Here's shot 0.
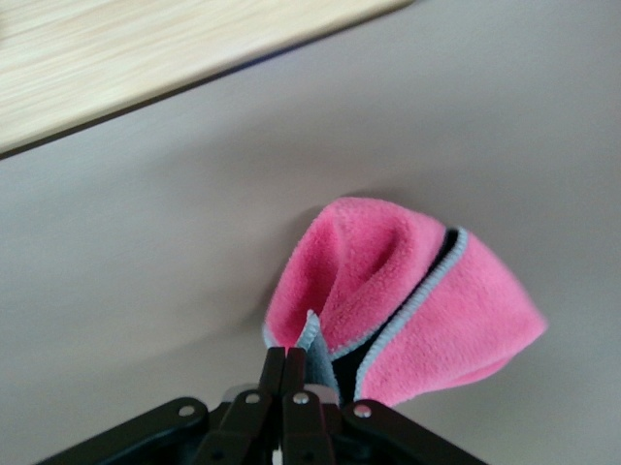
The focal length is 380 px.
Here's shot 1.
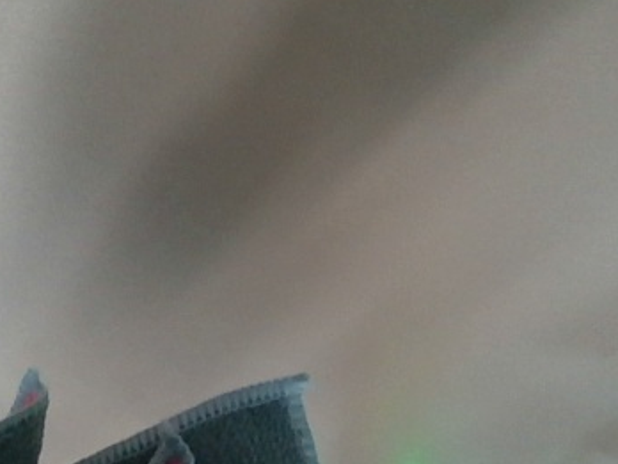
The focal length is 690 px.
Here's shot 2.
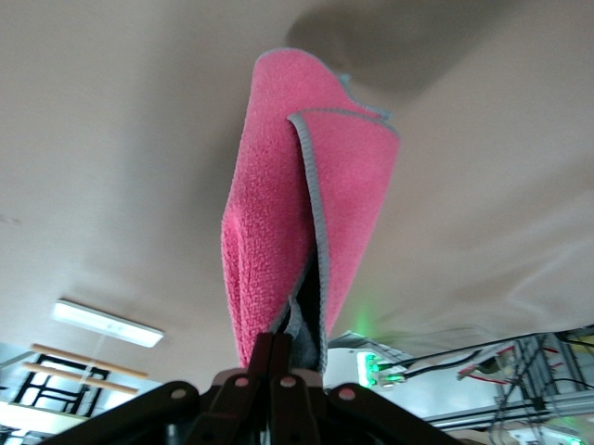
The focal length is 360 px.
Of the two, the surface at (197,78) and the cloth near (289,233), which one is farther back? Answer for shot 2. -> Looks like the surface at (197,78).
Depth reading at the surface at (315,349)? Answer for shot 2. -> The camera is 16.4 cm from the surface at (315,349).
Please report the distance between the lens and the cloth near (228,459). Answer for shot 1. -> 18.4 cm or so.
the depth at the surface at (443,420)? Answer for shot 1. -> 62.4 cm.
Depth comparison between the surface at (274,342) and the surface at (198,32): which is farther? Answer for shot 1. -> The surface at (274,342).
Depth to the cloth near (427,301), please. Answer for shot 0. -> 17.6 cm or so.
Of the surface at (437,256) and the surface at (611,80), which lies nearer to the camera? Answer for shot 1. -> The surface at (611,80) is closer to the camera.
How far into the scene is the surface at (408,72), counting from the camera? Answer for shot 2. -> 33.1 cm.
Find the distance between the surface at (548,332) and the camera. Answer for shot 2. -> Somewhere near 68.5 cm.
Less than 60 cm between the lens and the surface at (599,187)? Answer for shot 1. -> Yes.
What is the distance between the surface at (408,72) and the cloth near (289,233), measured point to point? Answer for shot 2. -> approx 23.5 cm
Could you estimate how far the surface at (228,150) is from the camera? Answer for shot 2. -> 41.5 cm, roughly.
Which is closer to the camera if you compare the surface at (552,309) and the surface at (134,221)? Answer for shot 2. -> The nearer one is the surface at (134,221).
